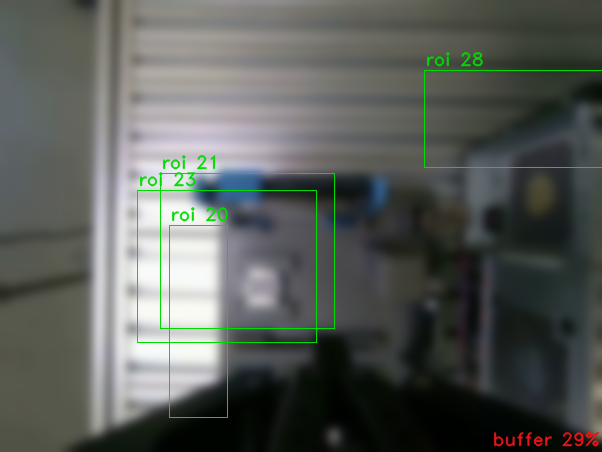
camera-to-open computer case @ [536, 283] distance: 25.5 centimeters
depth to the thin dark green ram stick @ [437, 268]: 30.2 centimeters
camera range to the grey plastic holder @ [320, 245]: 37.2 centimeters
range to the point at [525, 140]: 29.2 centimeters
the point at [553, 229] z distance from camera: 25.9 centimeters
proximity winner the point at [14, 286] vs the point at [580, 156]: The point at [580, 156]
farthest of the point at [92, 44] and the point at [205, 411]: The point at [92, 44]
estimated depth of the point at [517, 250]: 29.0 centimeters
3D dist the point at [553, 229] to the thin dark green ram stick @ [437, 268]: 8.5 centimeters
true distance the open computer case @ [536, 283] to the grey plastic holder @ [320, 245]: 18.7 centimeters
